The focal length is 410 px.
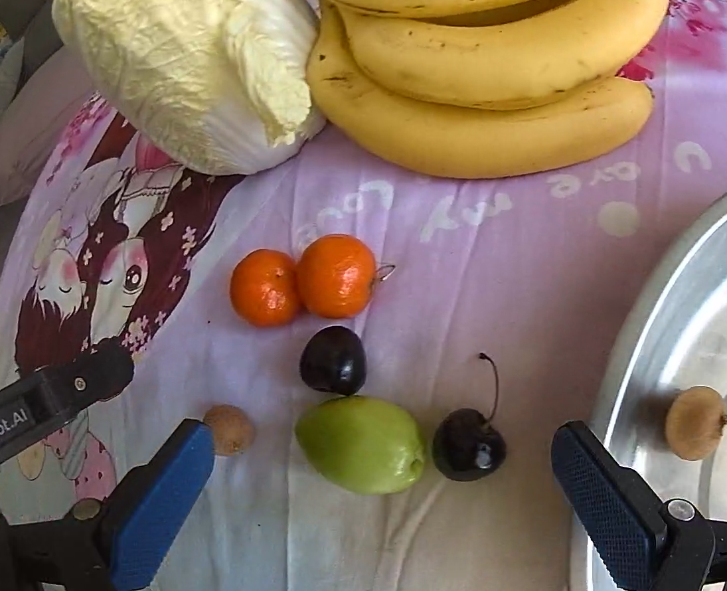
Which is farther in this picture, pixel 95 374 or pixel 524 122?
pixel 524 122

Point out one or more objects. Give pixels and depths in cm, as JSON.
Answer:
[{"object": "green fruit", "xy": [362, 449], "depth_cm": 14.1}, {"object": "crinkly pale napa cabbage", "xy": [186, 34], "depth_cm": 12.0}, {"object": "stemless cherry", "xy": [334, 360], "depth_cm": 16.5}, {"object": "glossy dark cherry", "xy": [469, 449], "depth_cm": 13.5}, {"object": "small rough brown longan", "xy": [231, 429], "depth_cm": 17.8}, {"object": "cartoon-printed bedsheet", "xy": [439, 579], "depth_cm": 13.7}]

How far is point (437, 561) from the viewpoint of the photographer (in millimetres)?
140

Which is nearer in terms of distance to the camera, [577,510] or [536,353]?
[577,510]

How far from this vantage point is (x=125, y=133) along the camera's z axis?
0.342 metres

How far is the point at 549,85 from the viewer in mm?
134

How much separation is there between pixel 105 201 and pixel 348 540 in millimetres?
326

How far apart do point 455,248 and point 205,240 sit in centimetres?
15.5

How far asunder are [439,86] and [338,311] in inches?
4.01

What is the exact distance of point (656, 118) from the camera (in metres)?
0.155

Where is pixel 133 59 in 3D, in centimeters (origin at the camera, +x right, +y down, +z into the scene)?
(-8.9, -9.1, 12.0)

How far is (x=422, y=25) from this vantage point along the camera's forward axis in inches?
5.61

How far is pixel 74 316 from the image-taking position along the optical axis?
0.296m

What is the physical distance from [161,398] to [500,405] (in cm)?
19.2

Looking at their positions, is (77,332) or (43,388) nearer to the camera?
(43,388)

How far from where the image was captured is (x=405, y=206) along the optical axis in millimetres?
194

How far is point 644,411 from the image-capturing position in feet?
0.393

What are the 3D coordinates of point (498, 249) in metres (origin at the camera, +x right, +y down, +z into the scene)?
(0.058, -0.020, 0.170)
